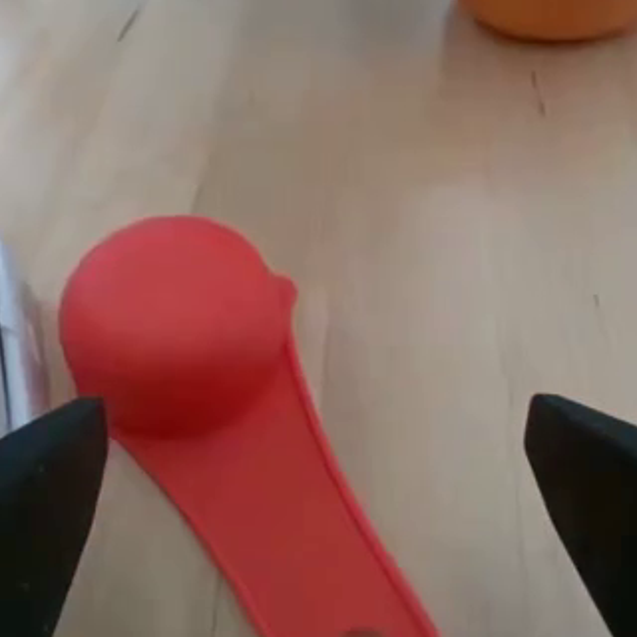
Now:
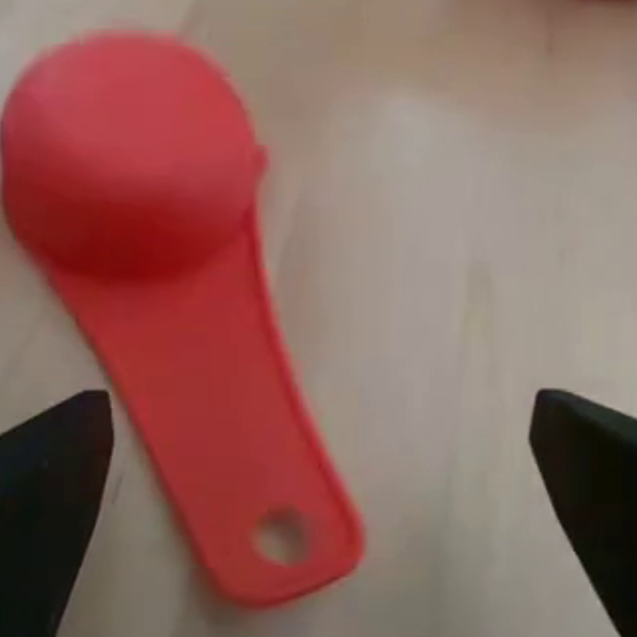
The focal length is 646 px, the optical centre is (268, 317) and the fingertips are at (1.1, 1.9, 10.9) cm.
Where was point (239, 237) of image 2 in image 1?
[281, 368]
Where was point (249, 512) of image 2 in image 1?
out of view
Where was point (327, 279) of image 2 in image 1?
[368, 392]
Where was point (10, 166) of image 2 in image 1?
[70, 364]
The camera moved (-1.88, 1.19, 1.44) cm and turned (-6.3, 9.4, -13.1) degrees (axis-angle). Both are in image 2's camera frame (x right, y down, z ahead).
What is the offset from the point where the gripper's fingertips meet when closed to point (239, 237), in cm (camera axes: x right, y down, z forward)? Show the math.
In image 1: (281, 368)
Lens distortion: small
With the camera's turn undone = (281, 368) rotated by (6.3, -9.4, 13.1) degrees = (171, 287)
Shift in x = 171 − 239 = -68 px
Pixels from centre = 171 − 268 = -97 px
Depth = (focal length × move right − pixels from centre × move ahead) ÷ shift = (646 × (-1.88) − (-97) × 1.44) ÷ (-68) = (-1214.48 − (-139.68)) ÷ (-68) = -1074.8 ÷ (-68) = 15.8 cm
Right of the camera = (x − centre x) × depth ÷ focal length = (239 − 268) × 15.8 ÷ 646 = -0.7 cm
Down from the camera = (y − centre y) × depth ÷ focal length = (237 − 317) × 15.8 ÷ 646 = -2.0 cm
From the fingertips = (right, down, depth) − fingertips = (-0.7, -2.0, 15.8) − (1.1, 1.9, 10.9) = (-1.8, -3.9, 4.9) cm
Would the fingertips close on that exact spot? no
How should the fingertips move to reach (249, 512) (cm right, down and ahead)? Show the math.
In image 1: out of view, so can't triangulate
Depth ≈ 12.2 cm
Right of the camera = (x − centre x) × depth ÷ focal length = (249 − 268) × 12.2 ÷ 646 = -0.4 cm
Down from the camera = (y − centre y) × depth ÷ focal length = (512 − 317) × 12.2 ÷ 646 = 3.7 cm
From the fingertips = (right, down, depth) − fingertips = (-0.4, 3.7, 12.2) − (1.1, 1.9, 10.9) = (-1.5, 1.8, 1.3) cm
Would the fingertips close on that exact spot? no
